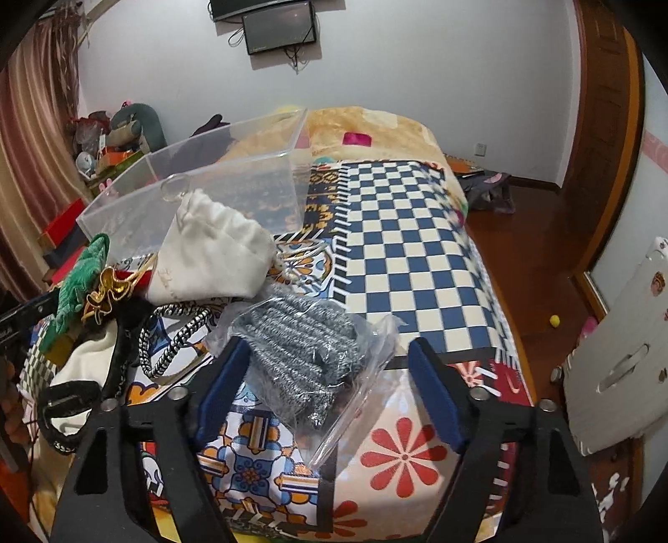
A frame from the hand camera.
**Question:** Find a wooden floor. Give the pixel, then the depth in inches.
**Answer:** x=542, y=266, 38 inches

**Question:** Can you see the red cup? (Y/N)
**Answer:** N

**Question:** Let me check the distance from the spot at x=498, y=164 to the spot at x=511, y=144. Answer in inches. Round it.
**Answer:** ~8 inches

**Question:** Give me the range from the camera to the gold bow. Answer in inches. Round it.
**Answer:** ~5 inches

